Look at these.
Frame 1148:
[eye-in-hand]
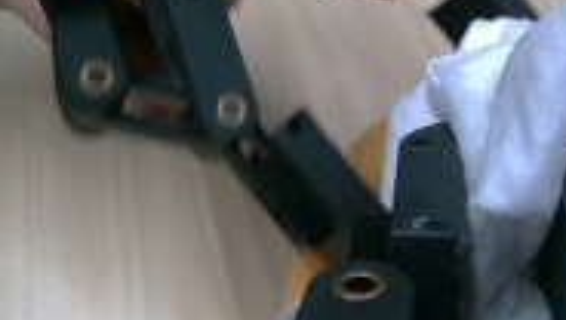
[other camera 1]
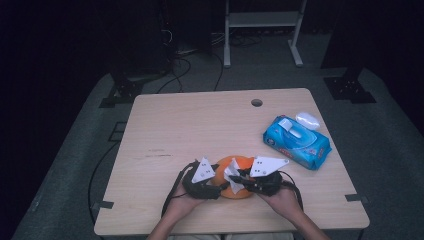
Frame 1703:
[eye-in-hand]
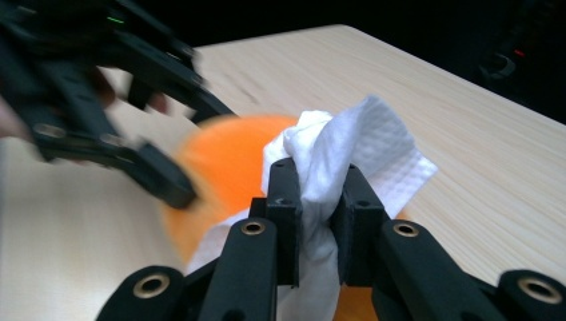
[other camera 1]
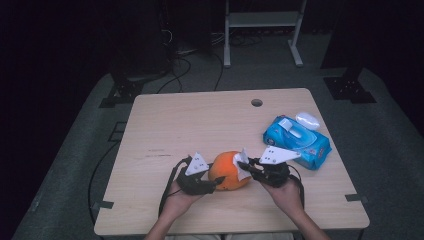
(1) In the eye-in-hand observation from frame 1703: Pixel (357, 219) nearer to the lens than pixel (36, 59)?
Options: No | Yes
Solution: Yes
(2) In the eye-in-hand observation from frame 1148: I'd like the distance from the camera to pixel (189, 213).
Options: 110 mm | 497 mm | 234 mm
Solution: 234 mm
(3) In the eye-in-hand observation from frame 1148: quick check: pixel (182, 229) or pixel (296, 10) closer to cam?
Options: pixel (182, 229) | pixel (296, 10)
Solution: pixel (182, 229)
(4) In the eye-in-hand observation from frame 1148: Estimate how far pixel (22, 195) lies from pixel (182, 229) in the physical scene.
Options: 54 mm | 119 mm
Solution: 54 mm
